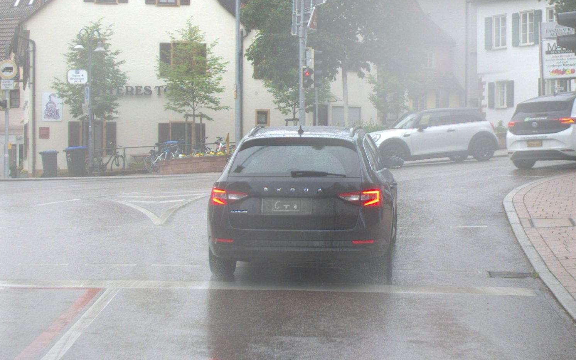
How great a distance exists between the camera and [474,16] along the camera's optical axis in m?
76.0

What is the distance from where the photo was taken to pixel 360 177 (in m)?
11.7

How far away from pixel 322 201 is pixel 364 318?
1.24m

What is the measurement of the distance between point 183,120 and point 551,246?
3984 centimetres

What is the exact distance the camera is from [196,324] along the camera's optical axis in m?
10.3

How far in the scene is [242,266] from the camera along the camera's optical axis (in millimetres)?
11808

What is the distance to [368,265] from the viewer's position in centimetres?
1174

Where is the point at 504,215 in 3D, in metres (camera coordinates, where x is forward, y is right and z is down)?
(19.14, 3.14, 0.51)

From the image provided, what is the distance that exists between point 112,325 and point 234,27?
45.5 meters

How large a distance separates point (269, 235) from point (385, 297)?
123cm

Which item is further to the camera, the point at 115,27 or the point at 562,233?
the point at 115,27

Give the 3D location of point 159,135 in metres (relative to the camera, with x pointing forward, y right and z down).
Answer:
(54.55, -5.30, -1.83)

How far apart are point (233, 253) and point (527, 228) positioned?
6888mm

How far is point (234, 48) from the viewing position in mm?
55073

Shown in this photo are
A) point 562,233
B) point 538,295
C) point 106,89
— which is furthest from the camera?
point 106,89

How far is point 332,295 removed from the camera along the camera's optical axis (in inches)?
473

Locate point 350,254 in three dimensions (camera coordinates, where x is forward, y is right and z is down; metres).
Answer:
(11.60, 0.55, 0.65)

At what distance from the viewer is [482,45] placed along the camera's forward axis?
75.5 meters

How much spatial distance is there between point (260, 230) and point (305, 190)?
1.76 feet

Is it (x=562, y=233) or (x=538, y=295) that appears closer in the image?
(x=538, y=295)

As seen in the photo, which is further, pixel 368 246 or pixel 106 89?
pixel 106 89

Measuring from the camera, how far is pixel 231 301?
38.3 ft

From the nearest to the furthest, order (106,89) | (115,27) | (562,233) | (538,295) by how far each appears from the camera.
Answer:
(538,295), (562,233), (106,89), (115,27)
